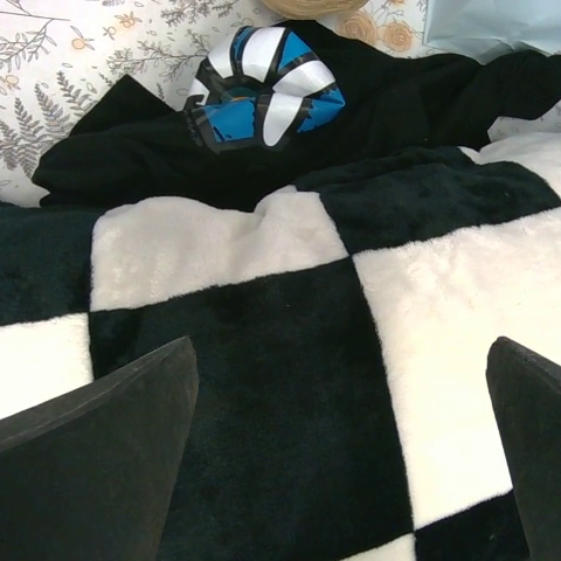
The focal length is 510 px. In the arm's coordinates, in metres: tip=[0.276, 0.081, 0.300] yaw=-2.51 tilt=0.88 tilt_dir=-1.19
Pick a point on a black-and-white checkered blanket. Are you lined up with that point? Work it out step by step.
Black-and-white checkered blanket: at (344, 295)
Going straight down, the gripper lands at: (277, 315)
Gap right in the image ≈ 0.036 m
Gap up in the image ≈ 0.010 m
Image right, in the arm's axes = (cos(yaw), sin(yaw)) = (cos(-2.51), sin(-2.51)) = (-0.807, -0.590)
Image up, in the arm's axes = (-sin(yaw), cos(yaw)) = (0.590, -0.807)
Move = gap right × image right + gap up × image up = 0.036 × (-0.807, -0.590) + 0.010 × (0.590, -0.807) = (-0.023, -0.029) m
Goal = tip + move = (0.276, 0.081) + (-0.023, -0.029) = (0.253, 0.052) m
Distance to move = √((-0.023)² + (-0.029)²) = 0.037 m
Lined up (within 0.02 m)? 0.037 ≥ 0.02, so no
